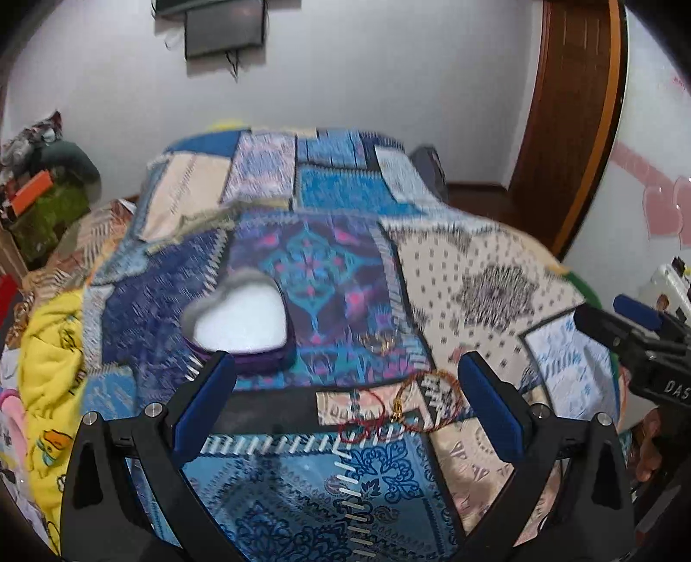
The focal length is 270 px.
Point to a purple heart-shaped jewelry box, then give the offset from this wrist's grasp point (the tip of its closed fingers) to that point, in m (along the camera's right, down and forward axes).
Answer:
[242, 322], offset (-0.088, 0.003, 0.081)

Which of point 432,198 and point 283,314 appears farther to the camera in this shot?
point 432,198

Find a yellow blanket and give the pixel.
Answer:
(52, 368)

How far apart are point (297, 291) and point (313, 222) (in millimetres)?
112

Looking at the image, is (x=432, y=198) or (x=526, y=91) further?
(x=526, y=91)

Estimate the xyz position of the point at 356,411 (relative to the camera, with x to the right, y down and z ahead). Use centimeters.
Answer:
(0.8, 10.4, 18.8)

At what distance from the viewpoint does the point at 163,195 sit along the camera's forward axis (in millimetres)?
462

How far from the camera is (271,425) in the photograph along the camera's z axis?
0.547 feet

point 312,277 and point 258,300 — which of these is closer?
point 258,300

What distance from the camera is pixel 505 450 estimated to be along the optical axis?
0.199 feet

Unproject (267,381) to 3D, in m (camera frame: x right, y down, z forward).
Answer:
(-0.064, 0.083, 0.197)

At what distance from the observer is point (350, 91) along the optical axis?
1.19 m

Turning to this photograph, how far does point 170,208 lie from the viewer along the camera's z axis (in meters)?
0.46

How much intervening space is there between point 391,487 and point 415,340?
14.2 centimetres

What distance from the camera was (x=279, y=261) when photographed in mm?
291

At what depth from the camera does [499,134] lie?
157.0cm

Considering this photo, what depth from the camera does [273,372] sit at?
0.20m

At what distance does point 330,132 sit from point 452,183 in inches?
54.88

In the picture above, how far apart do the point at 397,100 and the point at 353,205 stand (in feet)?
3.94
